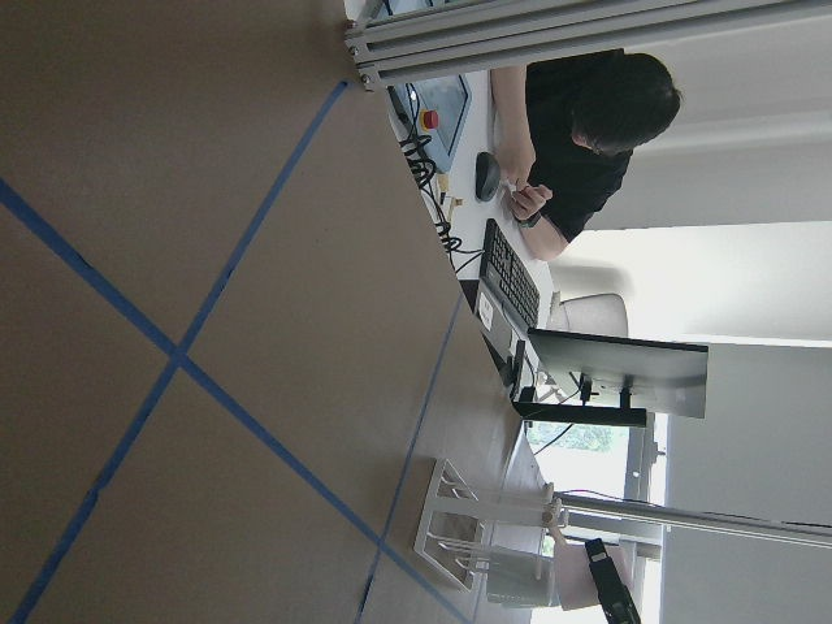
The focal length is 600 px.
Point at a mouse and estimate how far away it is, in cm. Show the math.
Location: (486, 185)
Endpoints: (487, 152), (487, 200)
Size in pixels = 200 − 152 = 48 px
Real size ≈ 10.0 cm
Distance = focal length × real size ÷ size in pixels = 600 × 10.0 ÷ 48 = 125.0 cm
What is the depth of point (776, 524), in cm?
127.2
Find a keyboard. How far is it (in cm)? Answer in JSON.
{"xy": [503, 273], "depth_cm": 140.6}
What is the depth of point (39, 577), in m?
0.348
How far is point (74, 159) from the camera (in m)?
0.364
